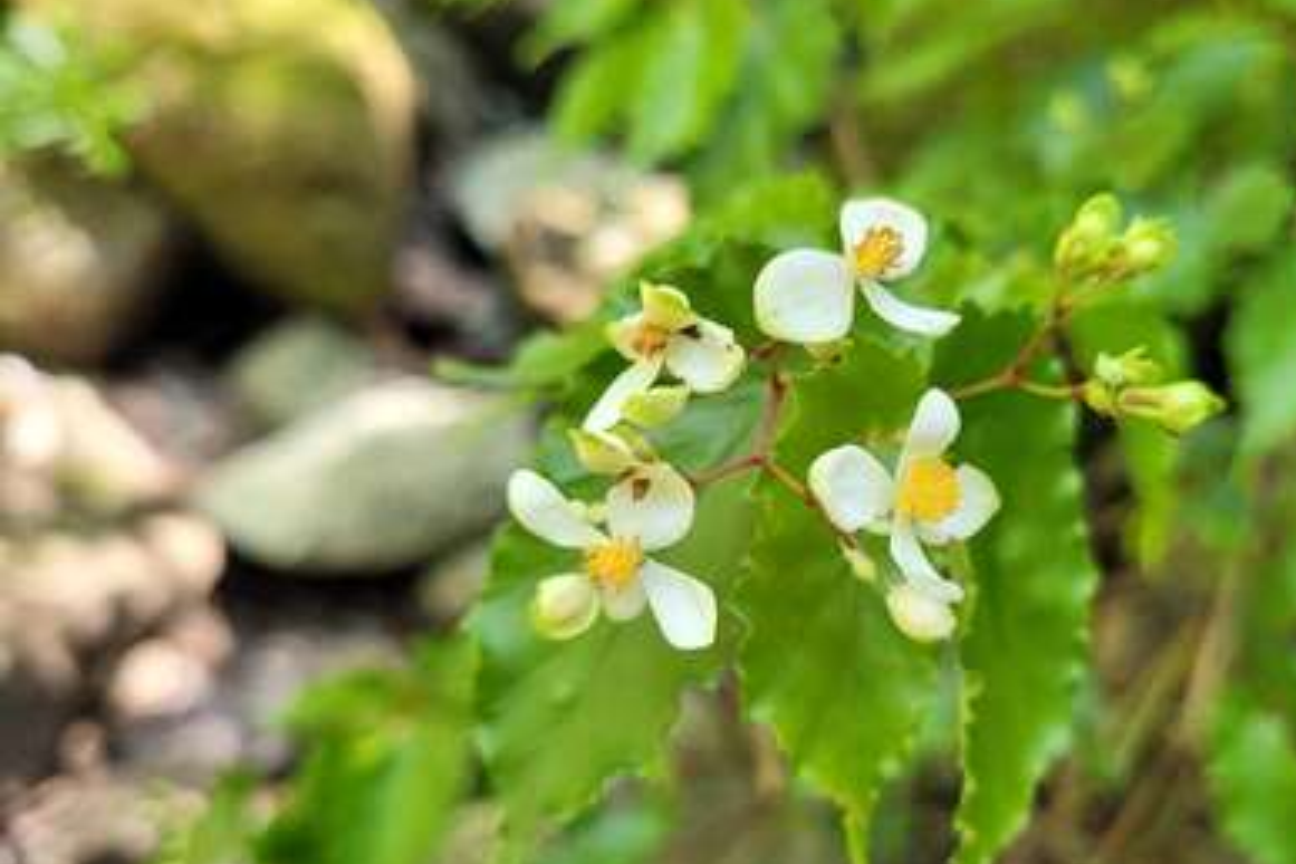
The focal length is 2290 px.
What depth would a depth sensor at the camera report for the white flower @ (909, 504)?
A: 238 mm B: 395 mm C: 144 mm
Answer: A
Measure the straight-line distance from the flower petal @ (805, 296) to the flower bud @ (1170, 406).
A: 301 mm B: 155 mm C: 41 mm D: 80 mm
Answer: C
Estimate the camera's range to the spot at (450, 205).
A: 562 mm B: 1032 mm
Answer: B
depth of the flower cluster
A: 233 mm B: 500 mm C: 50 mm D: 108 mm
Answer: A
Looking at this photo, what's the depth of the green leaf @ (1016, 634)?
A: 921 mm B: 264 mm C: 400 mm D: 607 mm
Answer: B
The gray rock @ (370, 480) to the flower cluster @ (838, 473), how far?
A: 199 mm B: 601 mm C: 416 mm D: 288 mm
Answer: B
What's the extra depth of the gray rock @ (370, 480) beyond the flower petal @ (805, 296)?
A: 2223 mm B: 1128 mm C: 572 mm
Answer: C
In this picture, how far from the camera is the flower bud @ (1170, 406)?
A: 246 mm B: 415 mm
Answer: A
